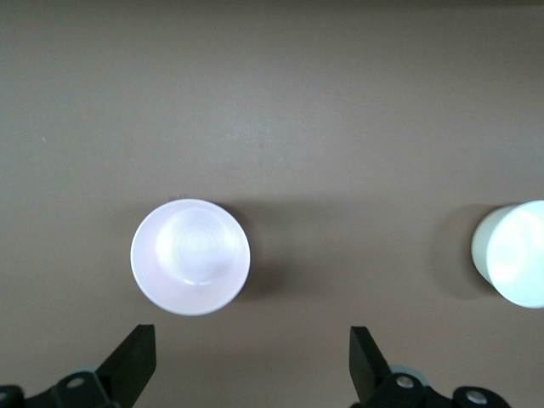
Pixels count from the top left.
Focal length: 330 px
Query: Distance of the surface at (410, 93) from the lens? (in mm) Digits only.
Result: 373
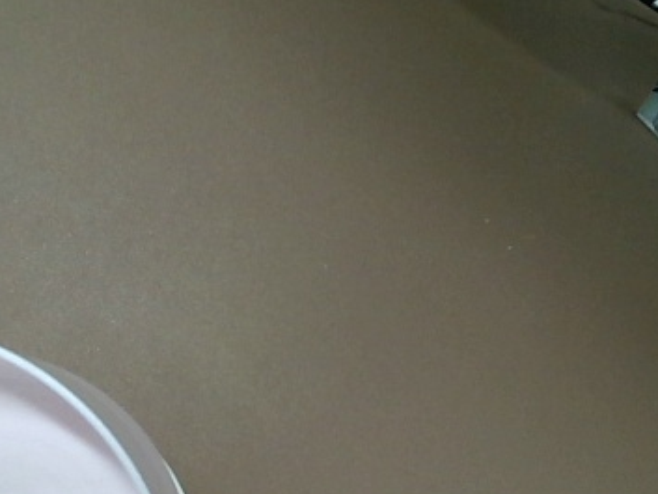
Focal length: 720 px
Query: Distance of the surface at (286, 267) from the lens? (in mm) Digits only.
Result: 272
